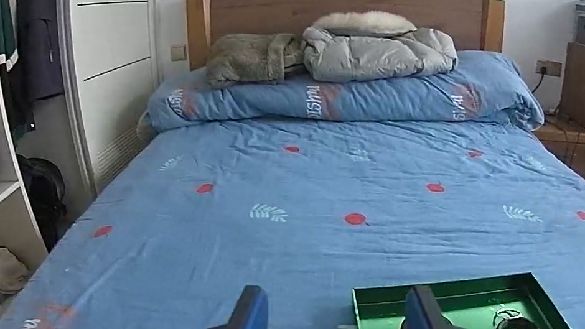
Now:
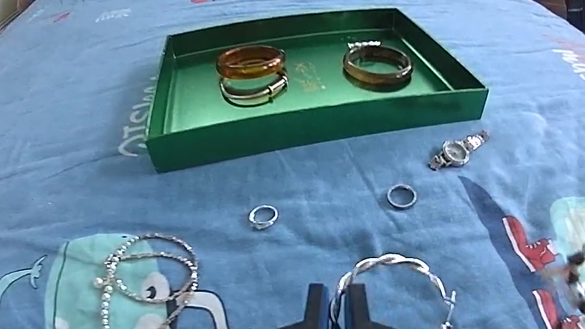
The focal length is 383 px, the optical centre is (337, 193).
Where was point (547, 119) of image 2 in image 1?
out of view
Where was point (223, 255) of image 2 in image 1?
out of view
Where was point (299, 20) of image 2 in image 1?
[458, 285]
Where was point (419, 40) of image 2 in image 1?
[547, 307]
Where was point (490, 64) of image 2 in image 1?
out of view
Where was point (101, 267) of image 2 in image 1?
out of view
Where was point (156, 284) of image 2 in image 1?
out of view
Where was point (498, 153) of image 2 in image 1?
out of view
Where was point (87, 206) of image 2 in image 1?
out of view
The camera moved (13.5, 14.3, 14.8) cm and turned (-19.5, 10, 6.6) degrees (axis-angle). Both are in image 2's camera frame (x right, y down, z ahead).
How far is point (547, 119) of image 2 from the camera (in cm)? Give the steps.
Same point in image 1: out of view, so can't triangulate
Depth by eye ≈ 35.6 cm
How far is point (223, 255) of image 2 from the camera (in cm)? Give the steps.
Same point in image 1: out of view, so can't triangulate
Depth by eye ≈ 24.3 cm
